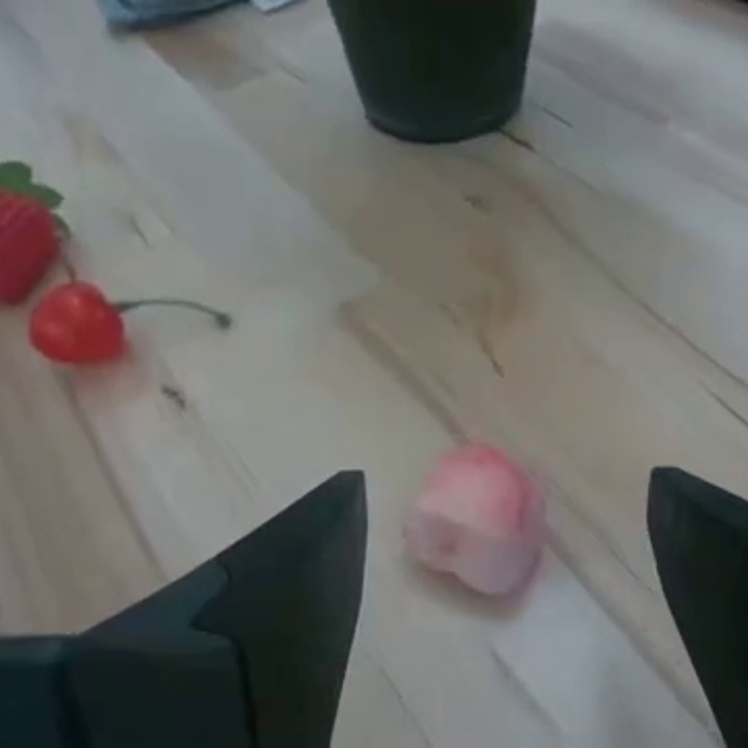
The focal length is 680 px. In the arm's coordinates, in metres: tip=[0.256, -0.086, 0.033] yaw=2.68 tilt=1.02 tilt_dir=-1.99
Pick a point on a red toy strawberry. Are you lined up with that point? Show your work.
Red toy strawberry: at (1, 225)
Where the gripper would land, going straight down: (509, 580)
Gap right in the picture ~ -0.155 m
Gap up in the picture ~ 0.116 m
Picture right, in the arm's axes = (cos(yaw), sin(yaw)) = (cos(2.68), sin(2.68)) = (-0.895, 0.445)
Picture up, in the arm's axes = (-sin(yaw), cos(yaw)) = (-0.445, -0.895)
Move = gap right * picture right + gap up * picture up = -0.155 * (-0.895, 0.445) + 0.116 * (-0.445, -0.895) = (0.087, -0.173) m
Goal = tip + move = (0.256, -0.086) + (0.087, -0.173) = (0.343, -0.259) m
Length of the move = sqrt(0.087**2 + (-0.173)**2) = 0.194 m
Lined up (within 0.02 m)? 0.194 >= 0.02, so no
